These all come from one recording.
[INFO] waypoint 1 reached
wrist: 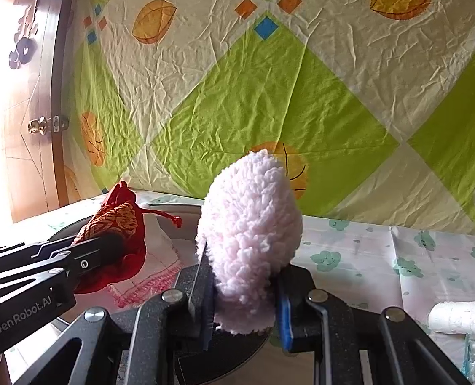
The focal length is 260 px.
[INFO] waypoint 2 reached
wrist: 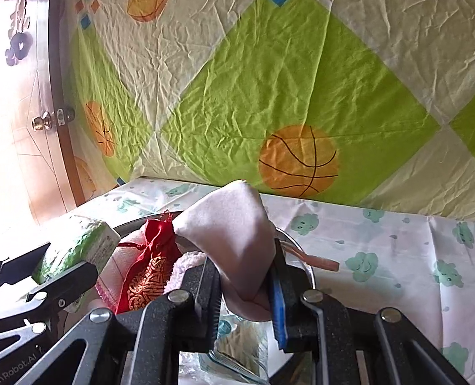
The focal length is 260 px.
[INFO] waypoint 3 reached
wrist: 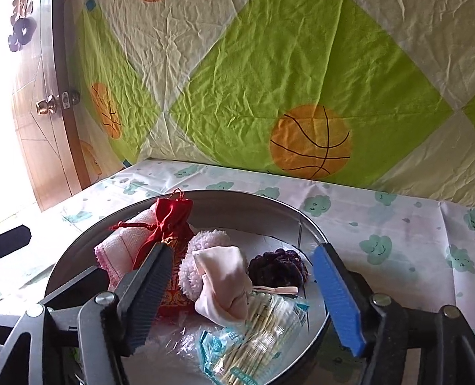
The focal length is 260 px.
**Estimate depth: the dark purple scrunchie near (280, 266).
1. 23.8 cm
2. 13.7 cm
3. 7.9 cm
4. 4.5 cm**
1

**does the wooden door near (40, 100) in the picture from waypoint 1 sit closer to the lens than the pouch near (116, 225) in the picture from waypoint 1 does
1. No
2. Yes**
1

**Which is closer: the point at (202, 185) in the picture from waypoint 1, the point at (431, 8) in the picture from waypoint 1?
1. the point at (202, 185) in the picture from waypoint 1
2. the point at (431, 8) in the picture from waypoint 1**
2

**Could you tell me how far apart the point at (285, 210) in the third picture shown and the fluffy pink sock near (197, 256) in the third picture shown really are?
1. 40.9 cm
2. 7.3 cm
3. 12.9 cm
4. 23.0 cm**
3

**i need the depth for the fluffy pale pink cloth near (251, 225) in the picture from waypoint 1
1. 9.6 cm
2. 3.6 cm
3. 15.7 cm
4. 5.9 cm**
1

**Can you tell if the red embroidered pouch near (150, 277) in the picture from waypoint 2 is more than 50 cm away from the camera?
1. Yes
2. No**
2

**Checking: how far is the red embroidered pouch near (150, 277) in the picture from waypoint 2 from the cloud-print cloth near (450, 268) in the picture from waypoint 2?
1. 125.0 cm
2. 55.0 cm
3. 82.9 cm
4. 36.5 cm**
4

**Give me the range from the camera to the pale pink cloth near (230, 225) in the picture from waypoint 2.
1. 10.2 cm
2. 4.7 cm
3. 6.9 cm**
1

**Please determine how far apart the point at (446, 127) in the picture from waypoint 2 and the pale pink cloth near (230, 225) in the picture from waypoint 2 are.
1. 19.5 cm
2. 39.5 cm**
2

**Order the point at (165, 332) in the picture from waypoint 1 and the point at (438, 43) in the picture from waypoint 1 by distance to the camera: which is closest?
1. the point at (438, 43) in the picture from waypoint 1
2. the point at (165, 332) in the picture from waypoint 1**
2

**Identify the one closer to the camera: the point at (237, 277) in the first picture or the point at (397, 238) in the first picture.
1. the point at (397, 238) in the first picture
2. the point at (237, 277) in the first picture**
2

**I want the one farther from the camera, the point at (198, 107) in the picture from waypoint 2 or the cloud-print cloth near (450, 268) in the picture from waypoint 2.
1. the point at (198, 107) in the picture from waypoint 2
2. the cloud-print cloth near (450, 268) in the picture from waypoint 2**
1

